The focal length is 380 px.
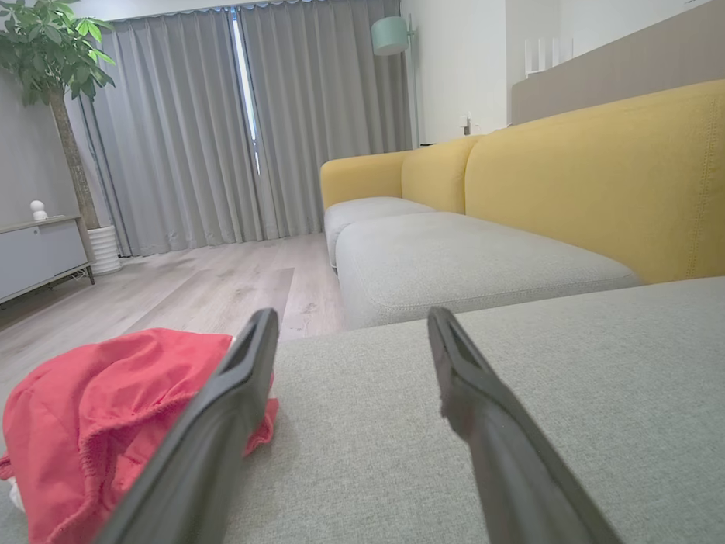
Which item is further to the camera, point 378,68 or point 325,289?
point 378,68

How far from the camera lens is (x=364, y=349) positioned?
43.1 cm

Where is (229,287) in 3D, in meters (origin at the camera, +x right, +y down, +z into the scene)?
(-0.794, 0.093, 2.228)

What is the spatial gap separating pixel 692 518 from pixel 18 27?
3.771 meters

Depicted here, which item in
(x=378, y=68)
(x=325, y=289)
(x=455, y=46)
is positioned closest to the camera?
(x=325, y=289)

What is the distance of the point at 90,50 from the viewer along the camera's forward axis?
271.7 centimetres

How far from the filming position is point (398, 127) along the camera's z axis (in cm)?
378.5

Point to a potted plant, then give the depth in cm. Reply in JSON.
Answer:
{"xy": [52, 48], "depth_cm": 249.1}

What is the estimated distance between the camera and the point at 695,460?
0.772ft

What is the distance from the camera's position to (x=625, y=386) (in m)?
0.309

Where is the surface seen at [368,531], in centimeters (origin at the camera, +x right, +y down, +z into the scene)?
(0.4, 15.2, 21.3)

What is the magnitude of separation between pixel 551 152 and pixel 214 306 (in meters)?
1.611

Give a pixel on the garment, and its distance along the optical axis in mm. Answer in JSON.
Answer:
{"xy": [102, 424], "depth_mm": 215}

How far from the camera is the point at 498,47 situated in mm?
1912

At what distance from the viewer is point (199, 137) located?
11.701 ft

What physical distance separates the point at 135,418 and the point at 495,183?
1447 millimetres

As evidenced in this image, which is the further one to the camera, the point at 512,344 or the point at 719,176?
the point at 719,176

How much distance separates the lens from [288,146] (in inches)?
145.34

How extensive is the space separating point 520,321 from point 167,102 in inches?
155.64
